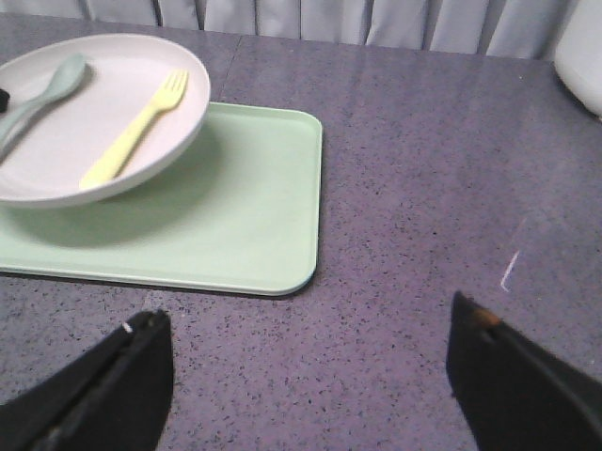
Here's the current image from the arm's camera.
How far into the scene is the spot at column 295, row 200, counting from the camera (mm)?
434 mm
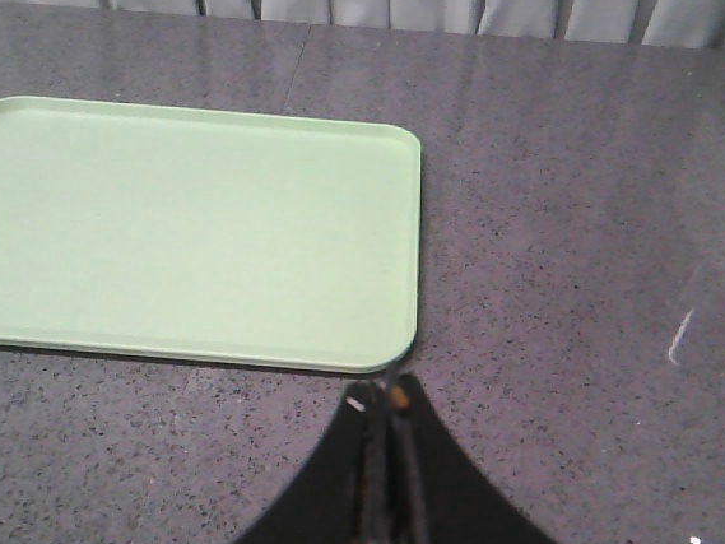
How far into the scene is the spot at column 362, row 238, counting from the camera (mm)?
441 mm
